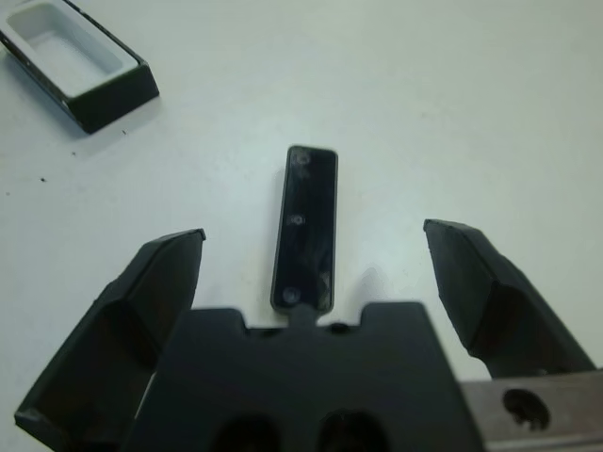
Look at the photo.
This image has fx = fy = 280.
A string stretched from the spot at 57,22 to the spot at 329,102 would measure 0.19 metres.
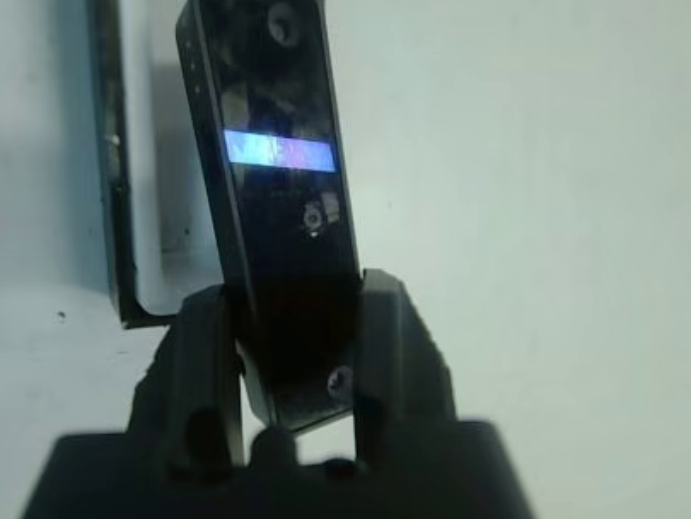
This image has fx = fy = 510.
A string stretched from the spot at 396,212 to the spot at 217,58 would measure 0.10 metres.
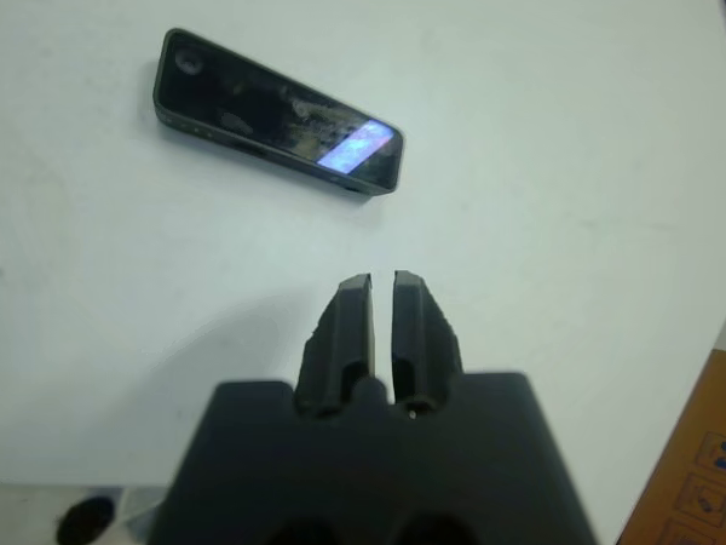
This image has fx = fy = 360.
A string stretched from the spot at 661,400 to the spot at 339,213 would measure 0.39 metres.
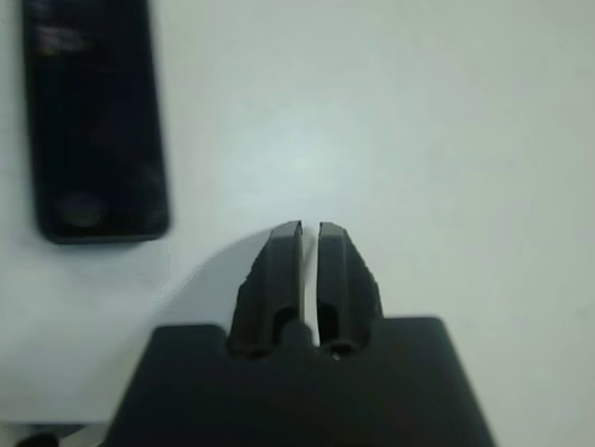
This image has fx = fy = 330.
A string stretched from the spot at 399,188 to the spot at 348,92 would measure 0.04 metres.
